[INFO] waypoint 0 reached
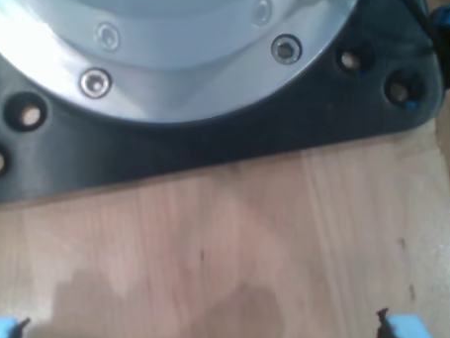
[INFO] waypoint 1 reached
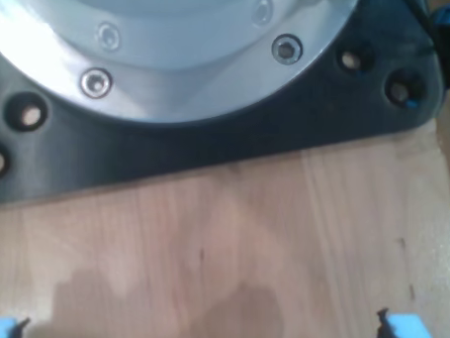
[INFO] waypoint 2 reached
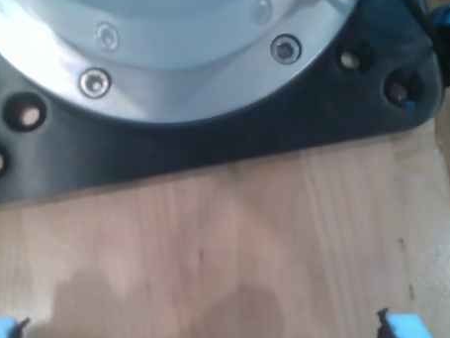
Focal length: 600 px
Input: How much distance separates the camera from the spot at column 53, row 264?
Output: 17.6 cm
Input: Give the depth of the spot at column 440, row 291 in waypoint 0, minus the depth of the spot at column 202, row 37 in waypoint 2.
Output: 6.4 cm
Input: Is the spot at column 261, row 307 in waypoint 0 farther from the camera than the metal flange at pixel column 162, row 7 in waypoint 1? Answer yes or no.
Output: yes
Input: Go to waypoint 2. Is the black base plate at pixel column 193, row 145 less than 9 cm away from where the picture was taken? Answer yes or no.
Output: no
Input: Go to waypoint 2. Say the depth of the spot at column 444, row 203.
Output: 18.2 cm
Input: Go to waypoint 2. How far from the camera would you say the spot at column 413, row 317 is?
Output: 12.3 cm
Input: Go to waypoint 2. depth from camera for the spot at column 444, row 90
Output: 18.2 cm
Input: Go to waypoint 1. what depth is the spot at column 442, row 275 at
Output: 18.0 cm
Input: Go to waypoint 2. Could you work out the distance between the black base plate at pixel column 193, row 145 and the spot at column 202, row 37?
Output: 5.1 cm
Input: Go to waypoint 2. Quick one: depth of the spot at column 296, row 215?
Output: 18.0 cm
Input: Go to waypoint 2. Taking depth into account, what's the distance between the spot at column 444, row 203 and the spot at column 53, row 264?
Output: 11.7 cm
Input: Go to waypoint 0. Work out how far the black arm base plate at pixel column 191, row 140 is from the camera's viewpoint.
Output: 16.3 cm
